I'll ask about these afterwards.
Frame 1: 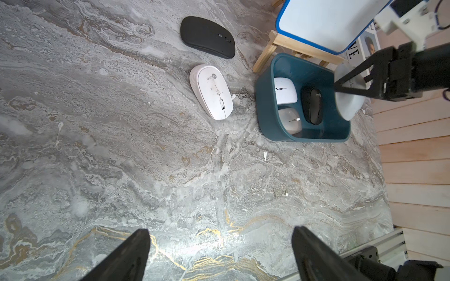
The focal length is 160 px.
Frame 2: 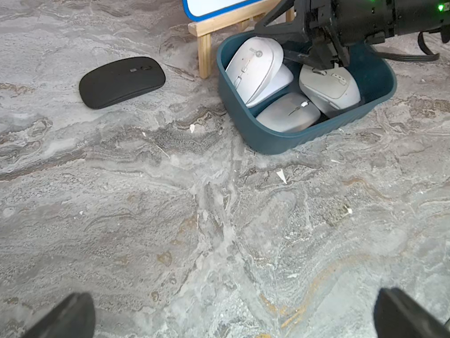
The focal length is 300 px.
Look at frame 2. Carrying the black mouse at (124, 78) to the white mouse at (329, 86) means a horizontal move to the right in the frame.
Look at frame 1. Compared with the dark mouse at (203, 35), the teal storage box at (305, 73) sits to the right in the photo.
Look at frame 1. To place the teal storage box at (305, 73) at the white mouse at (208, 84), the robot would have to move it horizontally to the left in the image.
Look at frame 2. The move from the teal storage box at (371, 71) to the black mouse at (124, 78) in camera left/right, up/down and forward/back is 35 cm left, 2 cm down and 5 cm back.
